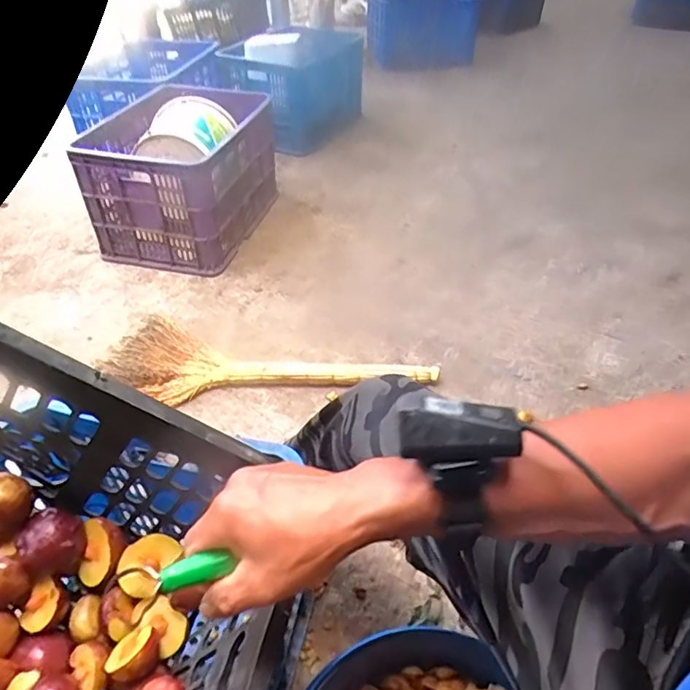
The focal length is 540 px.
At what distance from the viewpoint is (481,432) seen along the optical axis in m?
0.30

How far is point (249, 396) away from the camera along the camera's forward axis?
1087 millimetres

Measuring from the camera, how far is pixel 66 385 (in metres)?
0.44

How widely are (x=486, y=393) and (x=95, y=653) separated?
801mm

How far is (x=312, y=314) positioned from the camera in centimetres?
132.6

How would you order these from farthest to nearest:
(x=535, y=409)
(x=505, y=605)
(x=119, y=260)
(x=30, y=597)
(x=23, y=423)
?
(x=119, y=260) > (x=535, y=409) > (x=30, y=597) > (x=23, y=423) > (x=505, y=605)

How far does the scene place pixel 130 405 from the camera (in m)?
0.44

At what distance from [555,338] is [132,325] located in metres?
0.96

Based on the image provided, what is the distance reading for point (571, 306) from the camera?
136.4 centimetres

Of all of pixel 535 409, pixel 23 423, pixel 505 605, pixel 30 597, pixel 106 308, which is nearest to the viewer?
pixel 505 605

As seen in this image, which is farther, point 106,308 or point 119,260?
point 119,260

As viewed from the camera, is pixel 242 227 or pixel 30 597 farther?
pixel 242 227

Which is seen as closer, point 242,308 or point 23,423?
point 23,423

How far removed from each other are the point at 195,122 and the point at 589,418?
4.177ft

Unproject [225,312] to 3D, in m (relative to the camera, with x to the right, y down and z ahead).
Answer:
(-0.289, -0.079, 1.310)

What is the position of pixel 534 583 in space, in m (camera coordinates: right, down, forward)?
(0.140, 0.177, 0.402)

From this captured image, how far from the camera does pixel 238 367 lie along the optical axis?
1.09 metres

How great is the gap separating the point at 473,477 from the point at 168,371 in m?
0.88

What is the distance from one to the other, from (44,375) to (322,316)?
91.5 centimetres

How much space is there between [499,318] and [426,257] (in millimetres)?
339

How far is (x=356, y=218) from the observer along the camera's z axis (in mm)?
1669

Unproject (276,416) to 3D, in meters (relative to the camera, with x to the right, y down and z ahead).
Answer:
(-0.134, 0.140, 1.053)

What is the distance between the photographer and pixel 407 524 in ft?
1.05
